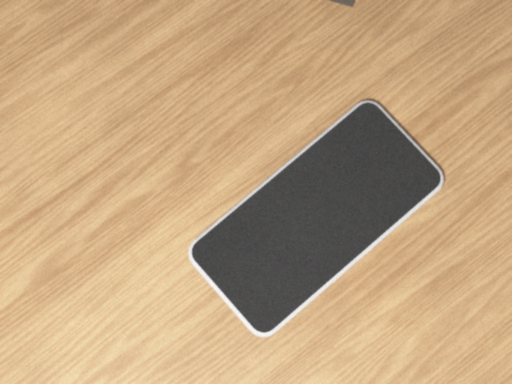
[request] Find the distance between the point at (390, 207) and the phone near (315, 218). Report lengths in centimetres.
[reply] approx 4.8 cm
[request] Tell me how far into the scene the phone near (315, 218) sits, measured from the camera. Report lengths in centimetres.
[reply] 74.1 cm from the camera.
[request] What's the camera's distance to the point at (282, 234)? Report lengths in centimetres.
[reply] That's 73.7 cm.
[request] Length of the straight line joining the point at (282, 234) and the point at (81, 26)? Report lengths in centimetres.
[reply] Just about 19.5 cm.
